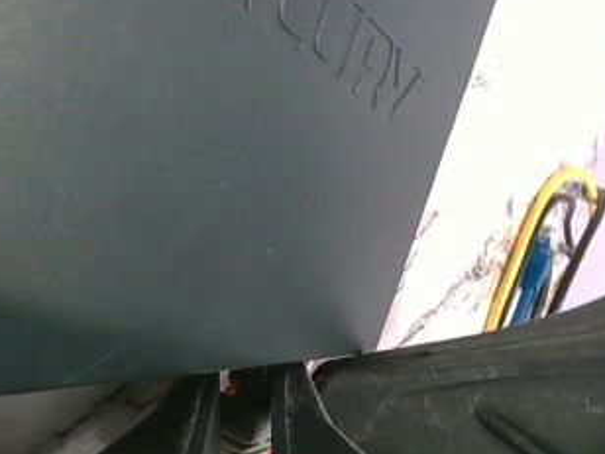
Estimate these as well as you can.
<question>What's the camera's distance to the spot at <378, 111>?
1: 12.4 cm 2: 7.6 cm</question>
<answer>1</answer>
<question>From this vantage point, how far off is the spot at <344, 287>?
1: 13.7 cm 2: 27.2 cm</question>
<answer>1</answer>
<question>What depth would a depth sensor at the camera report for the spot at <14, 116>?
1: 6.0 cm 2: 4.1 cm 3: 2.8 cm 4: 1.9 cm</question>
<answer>1</answer>
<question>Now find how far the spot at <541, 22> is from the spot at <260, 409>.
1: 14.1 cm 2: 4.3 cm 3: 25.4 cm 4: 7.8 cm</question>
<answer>3</answer>
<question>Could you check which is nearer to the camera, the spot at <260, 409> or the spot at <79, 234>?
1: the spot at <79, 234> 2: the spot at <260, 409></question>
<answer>1</answer>
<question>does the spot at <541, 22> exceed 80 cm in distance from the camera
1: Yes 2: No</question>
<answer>2</answer>
